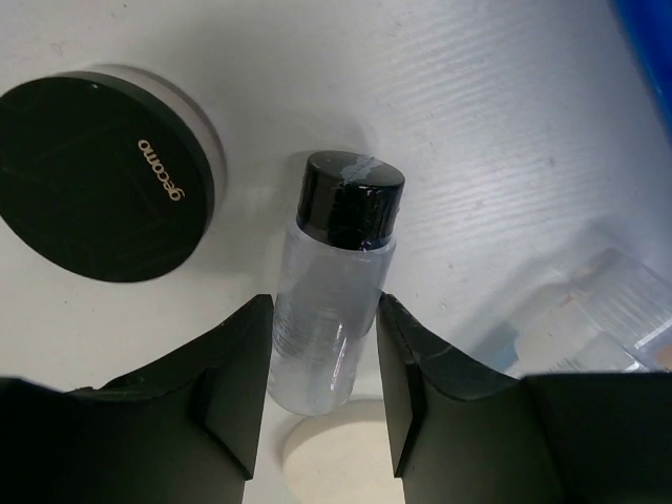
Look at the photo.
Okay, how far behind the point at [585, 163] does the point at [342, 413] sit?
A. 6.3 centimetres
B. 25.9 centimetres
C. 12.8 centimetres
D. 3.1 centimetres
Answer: A.
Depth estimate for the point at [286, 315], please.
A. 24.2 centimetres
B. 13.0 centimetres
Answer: B.
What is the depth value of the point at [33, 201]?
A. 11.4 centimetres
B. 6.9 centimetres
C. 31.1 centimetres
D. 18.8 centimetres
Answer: A.
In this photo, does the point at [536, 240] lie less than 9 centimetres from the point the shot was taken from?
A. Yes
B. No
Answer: B.
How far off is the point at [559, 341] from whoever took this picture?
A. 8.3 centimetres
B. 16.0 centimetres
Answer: B.
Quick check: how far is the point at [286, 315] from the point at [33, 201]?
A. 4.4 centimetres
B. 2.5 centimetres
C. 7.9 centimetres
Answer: C.
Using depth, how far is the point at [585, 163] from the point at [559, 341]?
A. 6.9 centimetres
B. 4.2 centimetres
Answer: A.
